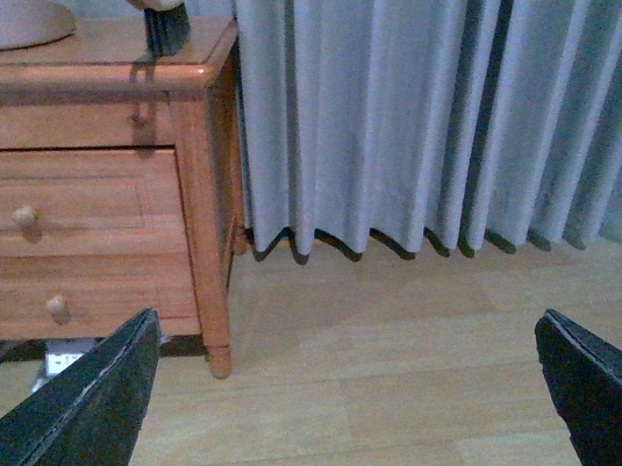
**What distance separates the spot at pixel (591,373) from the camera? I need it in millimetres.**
Around 84 millimetres.

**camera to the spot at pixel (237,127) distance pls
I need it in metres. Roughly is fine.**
Around 0.88 metres.

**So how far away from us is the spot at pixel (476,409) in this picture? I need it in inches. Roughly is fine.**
Around 29 inches.

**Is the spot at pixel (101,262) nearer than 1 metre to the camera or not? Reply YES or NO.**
YES.

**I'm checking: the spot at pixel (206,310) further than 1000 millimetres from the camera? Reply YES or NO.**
NO.

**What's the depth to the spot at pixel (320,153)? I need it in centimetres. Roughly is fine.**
Around 91 centimetres.

